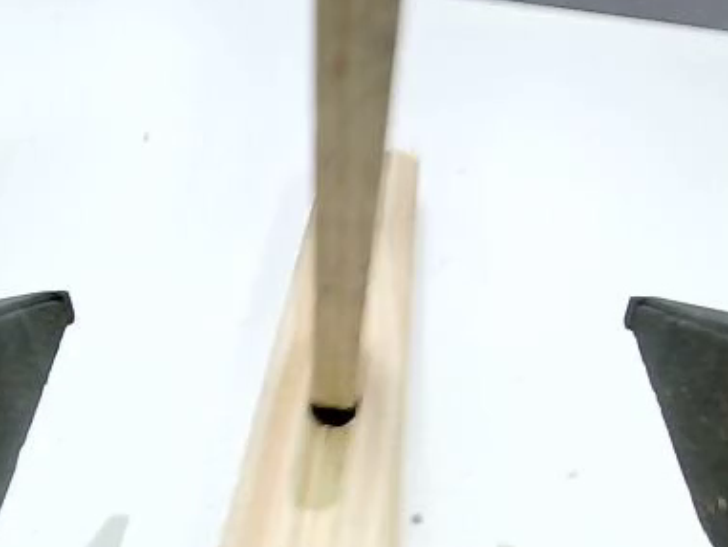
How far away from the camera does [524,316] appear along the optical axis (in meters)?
0.201

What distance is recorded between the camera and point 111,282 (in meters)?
0.180

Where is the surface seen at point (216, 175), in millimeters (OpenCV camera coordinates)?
(-58, -39, 226)

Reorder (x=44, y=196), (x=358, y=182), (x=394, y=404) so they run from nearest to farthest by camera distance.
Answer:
(x=358, y=182)
(x=394, y=404)
(x=44, y=196)

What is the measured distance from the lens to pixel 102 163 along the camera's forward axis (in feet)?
0.718

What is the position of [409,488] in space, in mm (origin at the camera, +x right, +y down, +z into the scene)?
(12, 55, 149)

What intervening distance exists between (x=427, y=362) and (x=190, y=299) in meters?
0.076

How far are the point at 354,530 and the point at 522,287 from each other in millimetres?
116

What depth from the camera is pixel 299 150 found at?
0.808ft

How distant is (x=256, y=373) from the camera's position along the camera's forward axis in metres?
0.164

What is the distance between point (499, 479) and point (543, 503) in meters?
0.012

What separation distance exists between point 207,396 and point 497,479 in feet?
0.266

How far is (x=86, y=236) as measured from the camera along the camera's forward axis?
0.192 metres

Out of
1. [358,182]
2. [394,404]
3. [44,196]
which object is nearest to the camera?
[358,182]

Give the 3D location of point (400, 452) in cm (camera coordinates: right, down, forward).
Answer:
(0.9, 4.5, 14.5)

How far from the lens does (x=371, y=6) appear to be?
0.076 metres

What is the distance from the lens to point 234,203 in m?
0.215

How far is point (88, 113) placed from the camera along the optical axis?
23.9 cm

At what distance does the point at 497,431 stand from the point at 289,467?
2.53 inches

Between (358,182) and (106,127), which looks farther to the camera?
(106,127)

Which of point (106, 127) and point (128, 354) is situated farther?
point (106, 127)

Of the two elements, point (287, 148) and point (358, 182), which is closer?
point (358, 182)

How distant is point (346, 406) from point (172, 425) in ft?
0.154
